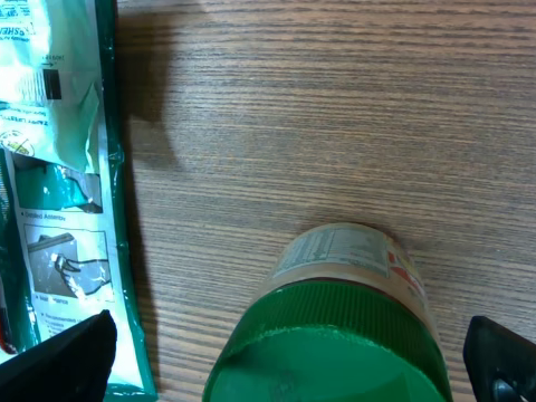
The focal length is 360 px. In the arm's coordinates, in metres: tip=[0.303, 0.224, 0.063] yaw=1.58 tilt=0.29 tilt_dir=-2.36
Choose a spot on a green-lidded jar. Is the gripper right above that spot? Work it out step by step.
Green-lidded jar: at (334, 342)
Where the gripper would land: (289, 333)
Gap right in the picture ≈ 0.012 m
Gap up in the picture ≈ 0.006 m (as if seen from straight overhead; perspective puts the point's pixel below the landing spot)
Picture right, in the arm's axes = (cos(yaw), sin(yaw)) = (cos(1.58), sin(1.58)) = (-0.009, 1.000)
Picture up, in the arm's axes = (-sin(yaw), cos(yaw)) = (-1.000, -0.009)
Move = gap right × picture right + gap up × picture up = 0.012 × (-0.009, 1.000) + 0.006 × (-1.000, -0.009) = (-0.006, 0.012) m
New position = tip + move = (0.303, 0.224) + (-0.006, 0.012) = (0.297, 0.236) m
Length of the move = √((-0.006)² + 0.012²) = 0.013 m
Lined up (within 0.02 m)? 0.013 < 0.02, so yes
